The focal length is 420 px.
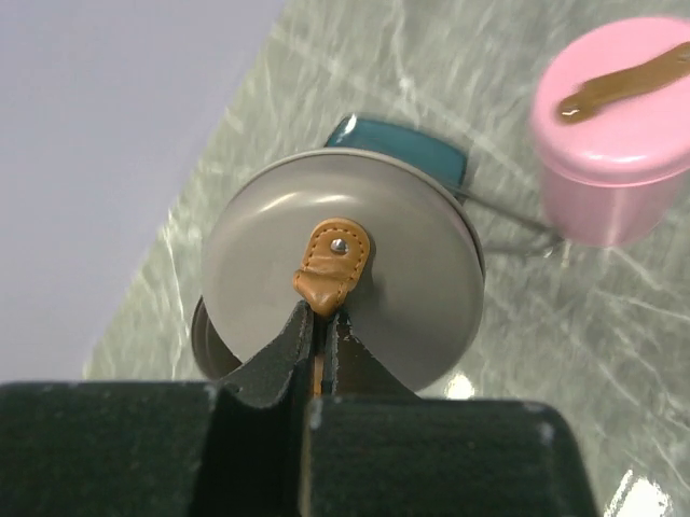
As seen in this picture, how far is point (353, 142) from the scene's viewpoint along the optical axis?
0.51 metres

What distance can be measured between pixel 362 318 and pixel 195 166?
1.888 feet

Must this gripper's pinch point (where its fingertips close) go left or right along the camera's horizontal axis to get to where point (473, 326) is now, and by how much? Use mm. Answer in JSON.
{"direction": "right", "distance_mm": 53}

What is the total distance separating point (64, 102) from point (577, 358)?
612 mm

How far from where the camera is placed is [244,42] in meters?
0.64

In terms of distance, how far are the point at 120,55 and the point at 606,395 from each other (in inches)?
25.19

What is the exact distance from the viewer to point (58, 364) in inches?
24.21

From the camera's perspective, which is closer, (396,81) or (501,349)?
(501,349)

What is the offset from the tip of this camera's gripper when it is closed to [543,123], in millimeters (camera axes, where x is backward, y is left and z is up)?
(-124, -136, 108)

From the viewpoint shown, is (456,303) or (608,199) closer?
(456,303)

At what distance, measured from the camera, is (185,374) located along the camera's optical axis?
0.55 metres

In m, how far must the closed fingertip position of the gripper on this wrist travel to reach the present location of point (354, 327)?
0.01

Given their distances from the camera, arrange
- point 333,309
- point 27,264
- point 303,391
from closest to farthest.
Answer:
point 303,391, point 333,309, point 27,264

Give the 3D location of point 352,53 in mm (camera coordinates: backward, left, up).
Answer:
(-573, -12, 284)

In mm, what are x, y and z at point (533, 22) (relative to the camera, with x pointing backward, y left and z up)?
(-470, -213, 269)

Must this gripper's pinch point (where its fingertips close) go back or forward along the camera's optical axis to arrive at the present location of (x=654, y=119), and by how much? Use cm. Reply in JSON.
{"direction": "forward", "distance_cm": 9.2}

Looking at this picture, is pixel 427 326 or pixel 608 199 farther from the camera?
pixel 608 199

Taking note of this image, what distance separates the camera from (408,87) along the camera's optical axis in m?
0.52

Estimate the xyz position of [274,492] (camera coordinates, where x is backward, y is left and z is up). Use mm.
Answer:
(-62, 10, -34)

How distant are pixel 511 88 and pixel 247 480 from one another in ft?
1.65

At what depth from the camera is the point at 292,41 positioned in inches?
24.76

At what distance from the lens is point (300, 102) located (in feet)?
1.93

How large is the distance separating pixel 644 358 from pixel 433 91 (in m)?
0.35

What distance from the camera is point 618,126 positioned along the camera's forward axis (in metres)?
0.25

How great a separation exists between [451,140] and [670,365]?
296 mm

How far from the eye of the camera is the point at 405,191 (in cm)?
13.6

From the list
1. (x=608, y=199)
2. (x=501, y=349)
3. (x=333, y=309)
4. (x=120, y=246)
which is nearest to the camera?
(x=333, y=309)
